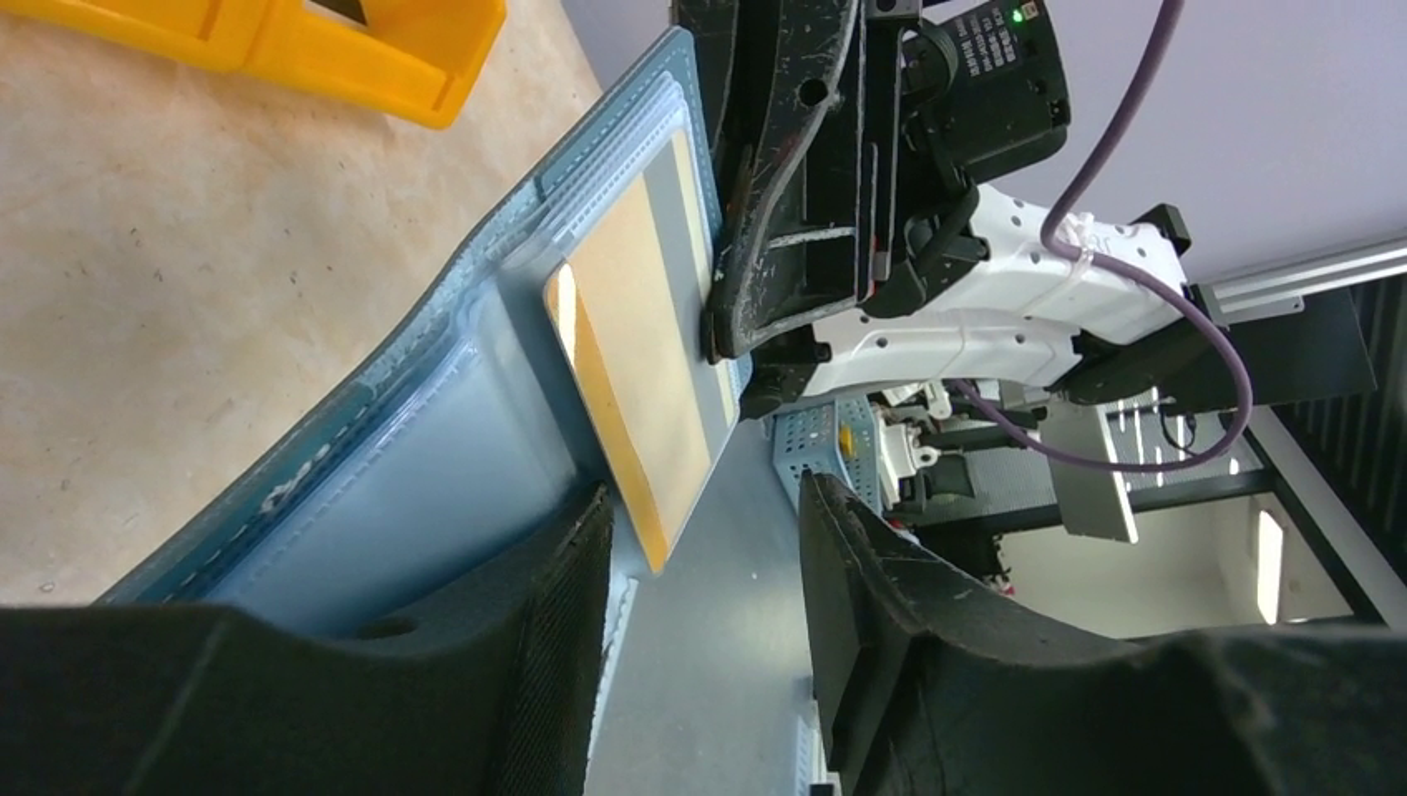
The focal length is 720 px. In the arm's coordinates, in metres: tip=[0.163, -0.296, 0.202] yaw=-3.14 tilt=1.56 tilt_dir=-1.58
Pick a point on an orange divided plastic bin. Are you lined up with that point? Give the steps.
Orange divided plastic bin: pixel (397, 65)
Where the gripper would land, going straight down: (142, 633)
Gap right in the image ≈ -0.040 m, after correcting for the viewing angle (in raw pixels, the point is right of the landing spot)
Gap up in the image ≈ 0.235 m
Image right, in the arm's axes = (cos(yaw), sin(yaw)) = (cos(-3.14), sin(-3.14)) = (-1.000, -0.002)
Image up, in the arm's axes = (-sin(yaw), cos(yaw)) = (0.002, -1.000)
Move = gap right × image right + gap up × image up = -0.040 × (-1.000, -0.002) + 0.235 × (0.002, -1.000) = (0.040, -0.235) m
New position = tip + move = (0.163, -0.296) + (0.040, -0.235) = (0.203, -0.531) m
Distance to move = √(0.040² + (-0.235)²) = 0.238 m
Lined up (within 0.02 m)? 0.238 ≥ 0.02, so no
